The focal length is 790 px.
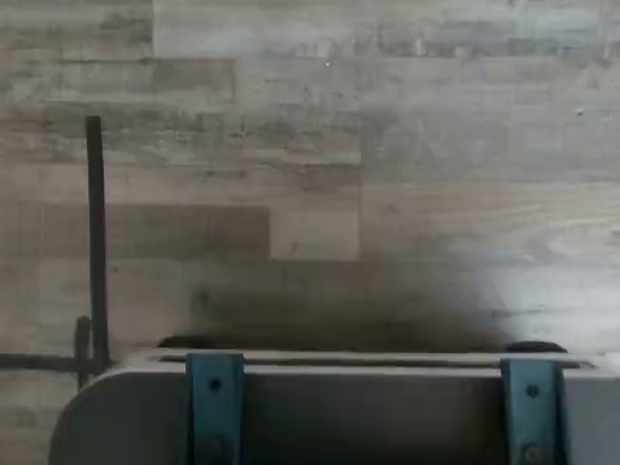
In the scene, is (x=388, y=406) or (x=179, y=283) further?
(x=179, y=283)

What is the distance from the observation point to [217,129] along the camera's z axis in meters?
0.937

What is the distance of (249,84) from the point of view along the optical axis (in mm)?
934

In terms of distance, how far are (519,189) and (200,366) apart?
0.489 metres

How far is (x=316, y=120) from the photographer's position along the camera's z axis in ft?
3.062

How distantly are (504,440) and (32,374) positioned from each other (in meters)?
0.601

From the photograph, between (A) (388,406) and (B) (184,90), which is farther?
(B) (184,90)

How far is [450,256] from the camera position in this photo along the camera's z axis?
3.069 feet

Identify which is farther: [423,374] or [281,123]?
[281,123]

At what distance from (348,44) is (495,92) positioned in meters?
0.180

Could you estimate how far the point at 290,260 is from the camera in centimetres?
94.0

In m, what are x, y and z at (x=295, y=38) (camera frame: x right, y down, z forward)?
(-0.017, -0.226, 0.931)

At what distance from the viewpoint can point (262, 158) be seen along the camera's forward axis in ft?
3.074

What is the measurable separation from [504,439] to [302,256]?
39.7cm

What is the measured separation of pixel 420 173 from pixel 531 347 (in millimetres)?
232

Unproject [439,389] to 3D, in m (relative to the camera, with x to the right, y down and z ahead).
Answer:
(0.099, 0.121, 0.615)

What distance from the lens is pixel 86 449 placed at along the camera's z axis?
62.7 centimetres

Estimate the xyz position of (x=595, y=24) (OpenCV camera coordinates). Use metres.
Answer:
(0.325, -0.237, 0.922)

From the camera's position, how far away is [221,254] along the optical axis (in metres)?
0.943

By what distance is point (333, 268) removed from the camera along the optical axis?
0.939 metres

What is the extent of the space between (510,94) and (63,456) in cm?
62.0
